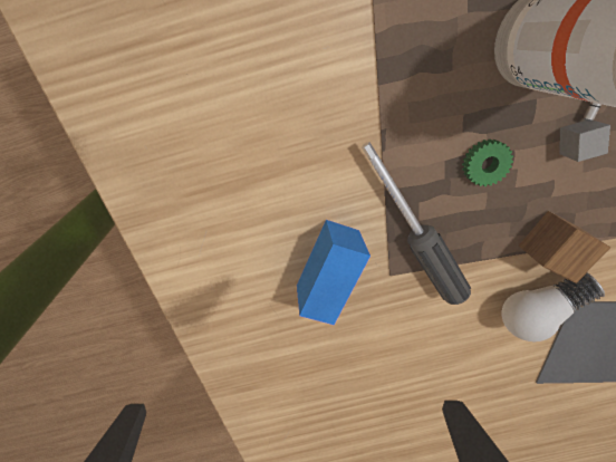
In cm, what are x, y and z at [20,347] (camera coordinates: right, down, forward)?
(-97.8, 39.7, 127.3)

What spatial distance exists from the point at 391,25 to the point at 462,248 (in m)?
0.18

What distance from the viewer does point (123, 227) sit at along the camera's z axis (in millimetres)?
287

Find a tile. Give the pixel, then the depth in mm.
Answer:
[599, 344], 379 mm

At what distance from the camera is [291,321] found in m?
0.34

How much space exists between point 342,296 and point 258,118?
13.8 cm

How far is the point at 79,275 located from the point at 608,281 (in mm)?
1271

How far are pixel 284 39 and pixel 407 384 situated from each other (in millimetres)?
328

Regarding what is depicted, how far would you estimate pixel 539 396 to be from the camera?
41.1 centimetres

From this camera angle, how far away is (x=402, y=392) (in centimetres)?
39.2

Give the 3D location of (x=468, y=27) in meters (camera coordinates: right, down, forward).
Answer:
(0.098, -0.125, 0.245)

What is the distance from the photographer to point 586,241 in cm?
28.3

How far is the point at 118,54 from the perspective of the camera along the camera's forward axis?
0.24m

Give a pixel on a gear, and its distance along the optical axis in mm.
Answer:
(497,164), 280 mm

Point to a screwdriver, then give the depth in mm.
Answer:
[425, 242], 286 mm

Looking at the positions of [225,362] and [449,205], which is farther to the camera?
[225,362]

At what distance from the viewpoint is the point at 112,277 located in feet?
3.87

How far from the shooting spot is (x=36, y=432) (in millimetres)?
1462

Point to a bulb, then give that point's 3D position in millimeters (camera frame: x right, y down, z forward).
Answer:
(548,307), at (190, 61, 313)

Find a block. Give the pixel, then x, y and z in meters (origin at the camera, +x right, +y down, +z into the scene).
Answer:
[331,272], at (0.017, 0.030, 0.273)
